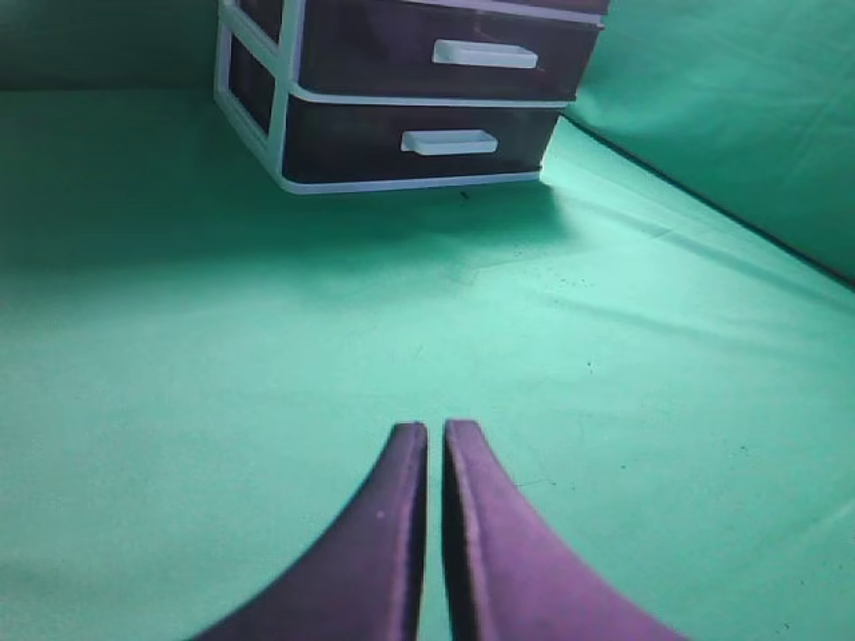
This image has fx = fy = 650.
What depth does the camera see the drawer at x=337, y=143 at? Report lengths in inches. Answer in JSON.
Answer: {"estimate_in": 24.6}
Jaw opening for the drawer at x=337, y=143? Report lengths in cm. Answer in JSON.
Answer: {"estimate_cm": 7.7}
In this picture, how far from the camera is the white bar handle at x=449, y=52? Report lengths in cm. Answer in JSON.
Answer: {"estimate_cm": 59.9}
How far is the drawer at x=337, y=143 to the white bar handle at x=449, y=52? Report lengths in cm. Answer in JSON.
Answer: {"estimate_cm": 13.3}
